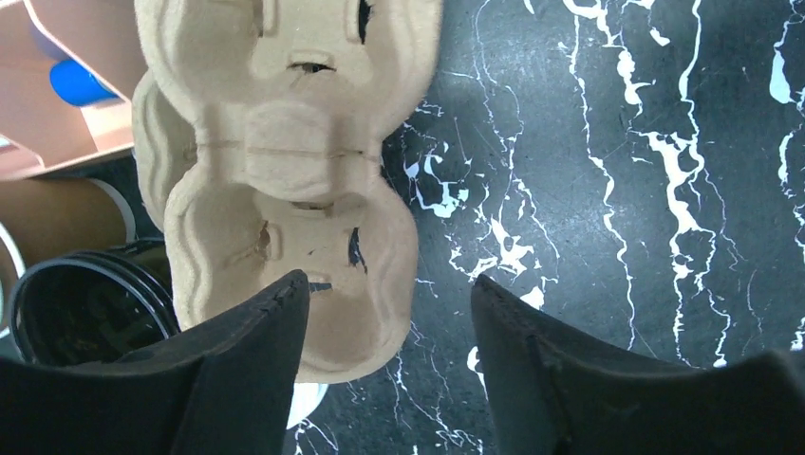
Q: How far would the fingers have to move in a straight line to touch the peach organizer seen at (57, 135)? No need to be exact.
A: about 24 cm
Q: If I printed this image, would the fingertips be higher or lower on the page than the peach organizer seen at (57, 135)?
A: lower
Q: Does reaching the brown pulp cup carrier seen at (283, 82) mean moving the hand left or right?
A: left
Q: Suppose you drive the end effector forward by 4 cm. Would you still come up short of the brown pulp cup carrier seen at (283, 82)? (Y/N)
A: Y
